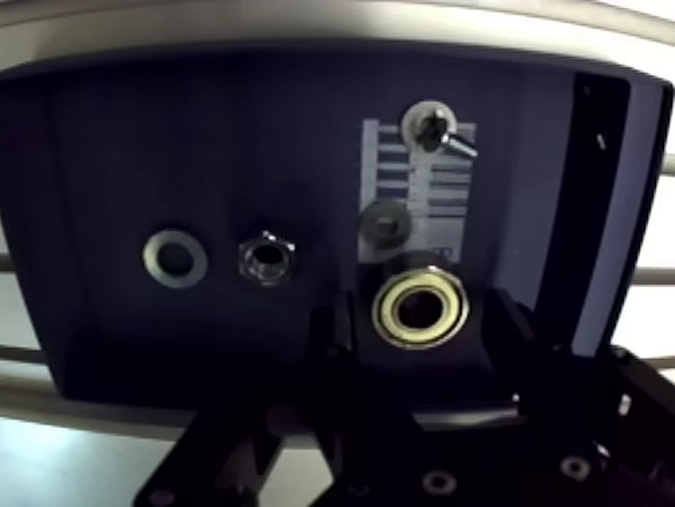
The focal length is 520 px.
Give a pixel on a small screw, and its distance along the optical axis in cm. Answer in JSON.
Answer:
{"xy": [435, 128], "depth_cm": 15.4}

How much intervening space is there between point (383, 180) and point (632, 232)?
3.33 inches

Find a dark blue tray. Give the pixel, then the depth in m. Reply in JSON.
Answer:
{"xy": [100, 163], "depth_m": 0.160}

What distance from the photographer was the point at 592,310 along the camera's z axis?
164mm

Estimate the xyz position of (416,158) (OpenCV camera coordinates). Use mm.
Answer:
(25, -30, 161)

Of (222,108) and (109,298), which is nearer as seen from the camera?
(222,108)

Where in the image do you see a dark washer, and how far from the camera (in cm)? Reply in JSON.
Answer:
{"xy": [388, 221], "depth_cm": 17.1}

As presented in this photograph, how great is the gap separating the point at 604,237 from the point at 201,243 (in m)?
0.134

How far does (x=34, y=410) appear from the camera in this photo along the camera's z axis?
0.215m

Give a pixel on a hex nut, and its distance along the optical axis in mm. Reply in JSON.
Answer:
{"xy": [264, 258], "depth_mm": 169}

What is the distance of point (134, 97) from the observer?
151mm

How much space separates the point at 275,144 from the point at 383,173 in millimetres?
35

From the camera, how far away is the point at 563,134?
157 millimetres

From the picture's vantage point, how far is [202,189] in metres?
0.165

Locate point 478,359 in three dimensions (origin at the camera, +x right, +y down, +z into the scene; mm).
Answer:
(56, 42, 197)

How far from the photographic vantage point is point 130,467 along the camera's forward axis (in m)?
0.228

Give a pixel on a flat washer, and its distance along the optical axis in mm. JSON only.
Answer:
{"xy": [174, 258], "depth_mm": 175}

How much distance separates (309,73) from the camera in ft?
0.488

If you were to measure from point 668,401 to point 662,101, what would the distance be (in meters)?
0.086

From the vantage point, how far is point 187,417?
0.709 feet

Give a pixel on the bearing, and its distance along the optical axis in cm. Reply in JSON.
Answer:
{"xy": [422, 308], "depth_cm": 18.0}

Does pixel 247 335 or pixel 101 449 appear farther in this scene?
pixel 101 449

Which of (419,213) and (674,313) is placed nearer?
(419,213)
